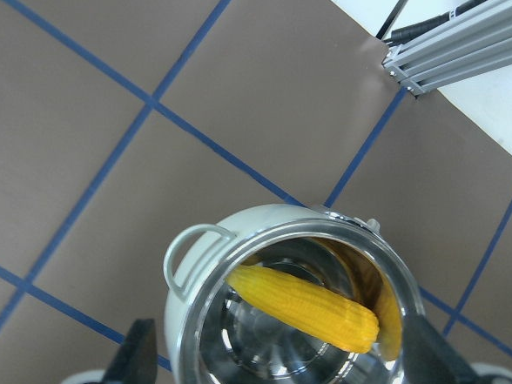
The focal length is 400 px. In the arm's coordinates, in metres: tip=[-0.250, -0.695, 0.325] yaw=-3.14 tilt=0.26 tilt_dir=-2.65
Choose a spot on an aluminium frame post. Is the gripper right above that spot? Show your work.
Aluminium frame post: at (450, 50)
Where the gripper would land: (205, 248)
Gap right in the picture ≈ 0.261 m
Gap up in the picture ≈ 0.200 m
Picture right, in the arm's axes = (cos(yaw), sin(yaw)) = (cos(-3.14), sin(-3.14)) = (-1.000, -0.002)
Picture up, in the arm's axes = (-sin(yaw), cos(yaw)) = (0.002, -1.000)
Move = gap right × picture right + gap up × picture up = 0.261 × (-1.000, -0.002) + 0.200 × (0.002, -1.000) = (-0.261, -0.201) m
Goal = tip + move = (-0.250, -0.695) + (-0.261, -0.201) = (-0.511, -0.896) m
Distance to move = √((-0.261)² + (-0.201)²) = 0.329 m
Lined up (within 0.02 m)? 0.329 ≥ 0.02, so no
